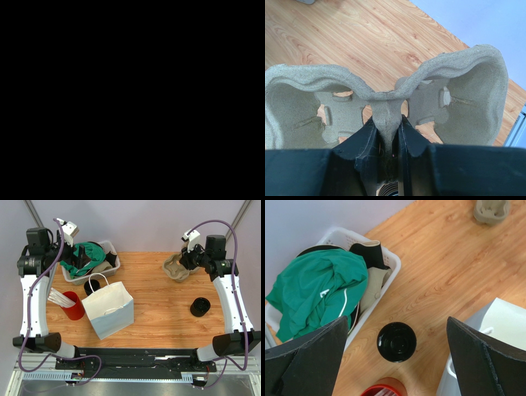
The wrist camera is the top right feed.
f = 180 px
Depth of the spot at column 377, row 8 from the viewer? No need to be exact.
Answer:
527 mm
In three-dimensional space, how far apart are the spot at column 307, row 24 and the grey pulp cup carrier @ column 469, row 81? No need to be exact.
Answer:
490 mm
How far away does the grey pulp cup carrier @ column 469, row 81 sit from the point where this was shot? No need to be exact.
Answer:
156 mm
